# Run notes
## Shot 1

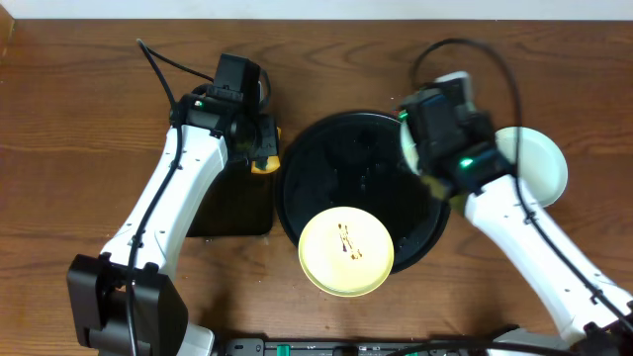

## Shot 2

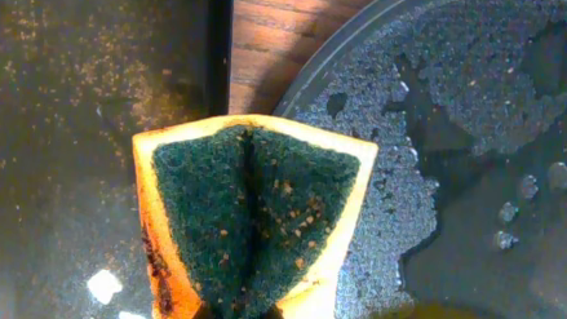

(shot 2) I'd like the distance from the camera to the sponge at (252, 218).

8.9 cm

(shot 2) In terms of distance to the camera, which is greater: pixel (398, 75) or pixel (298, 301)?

pixel (398, 75)

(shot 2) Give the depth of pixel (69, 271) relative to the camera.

21.4 cm

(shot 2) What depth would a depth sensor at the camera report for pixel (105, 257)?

21.8 cm

